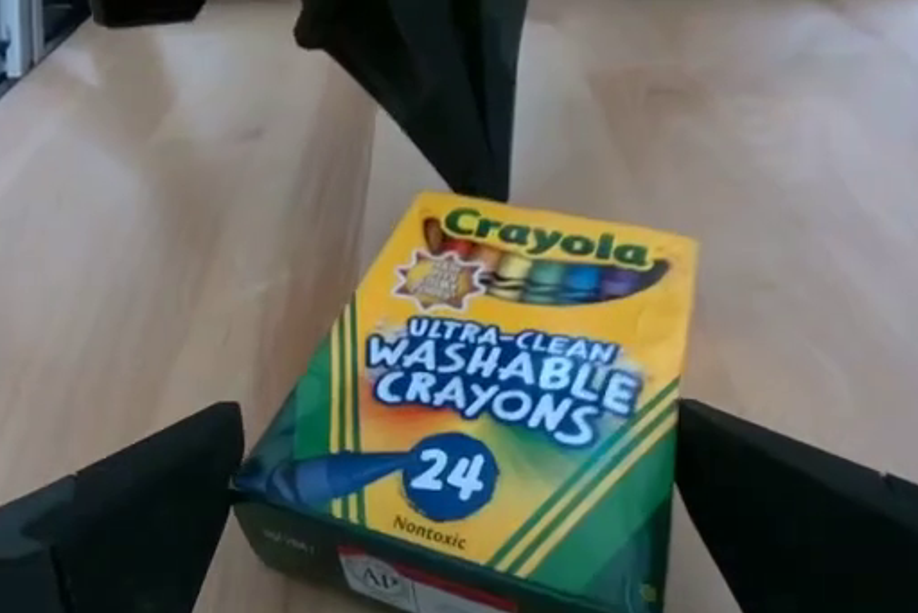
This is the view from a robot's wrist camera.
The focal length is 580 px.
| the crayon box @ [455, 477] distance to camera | 4 inches |
